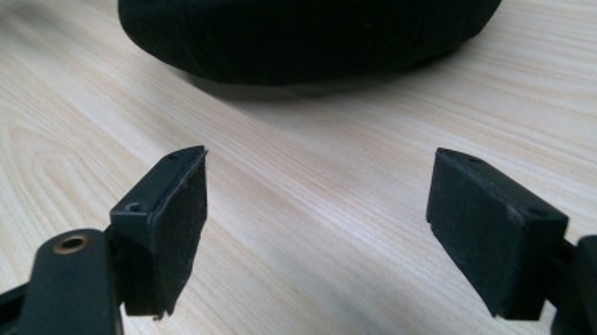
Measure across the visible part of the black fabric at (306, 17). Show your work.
True span ~ 18.9 cm
Edges: (121, 17), (488, 17)
Apparent span = 488 - 121 = 367 px
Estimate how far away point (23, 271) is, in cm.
16.5
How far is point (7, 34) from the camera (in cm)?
33.0
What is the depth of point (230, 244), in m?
0.154
